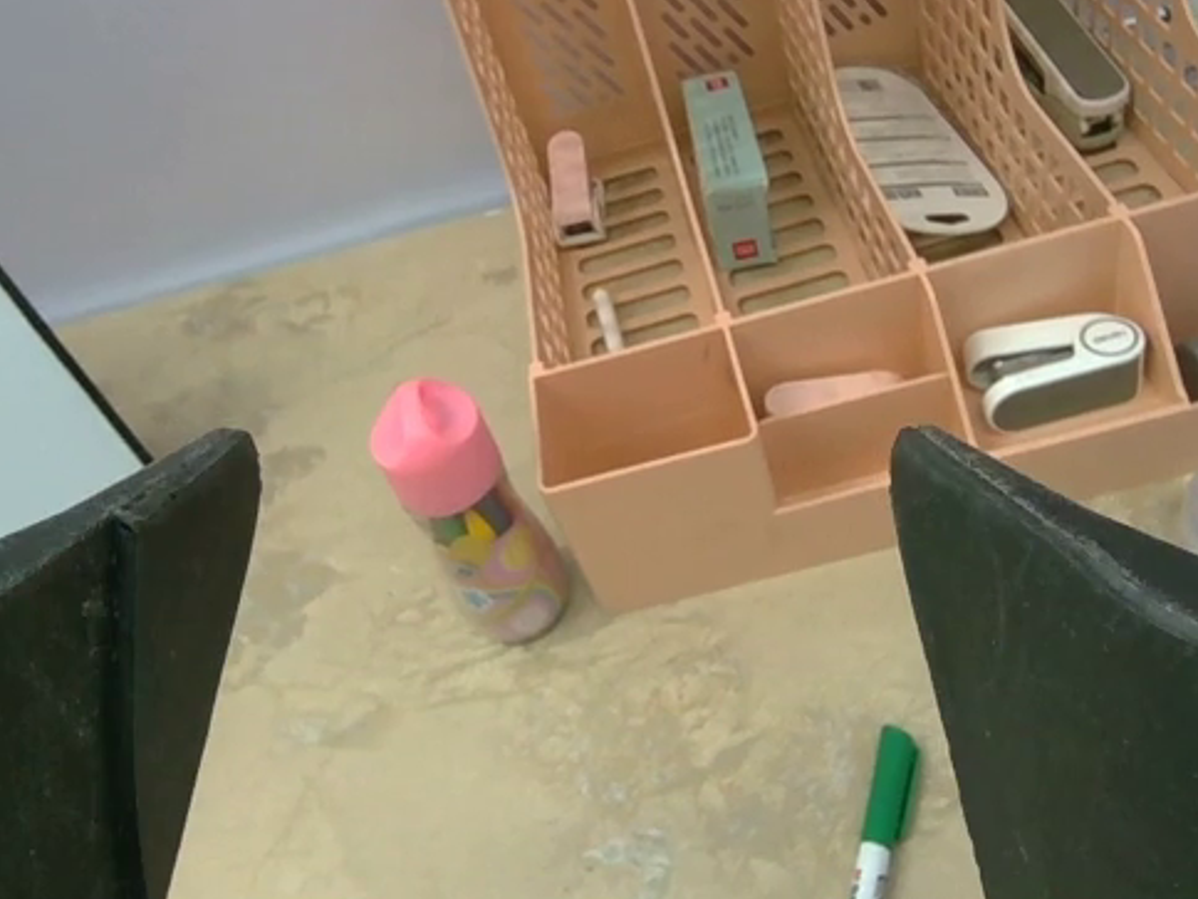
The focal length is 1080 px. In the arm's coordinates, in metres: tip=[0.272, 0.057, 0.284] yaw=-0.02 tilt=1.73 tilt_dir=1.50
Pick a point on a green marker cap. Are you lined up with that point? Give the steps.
Green marker cap: pixel (894, 744)
Going straight down, the gripper lands: below the image
Offset right in the image ≈ 0.037 m
Offset up in the image ≈ 0.085 m
Image right, in the arm's axes = (cos(yaw), sin(yaw)) = (cos(-0.02), sin(-0.02)) = (1.000, -0.020)
Image up, in the arm's axes = (-sin(yaw), cos(yaw)) = (0.020, 1.000)
Move = offset right · image right + offset up · image up = 0.037 · (1.000, -0.020) + 0.085 · (0.020, 1.000) = (0.039, 0.084) m
New position = tip + move = (0.272, 0.057) + (0.039, 0.084) = (0.311, 0.141) m
Length of the move = √(0.039² + 0.084²) = 0.093 m
Lined up (within 0.02 m)? 0.093 ≥ 0.02, so no
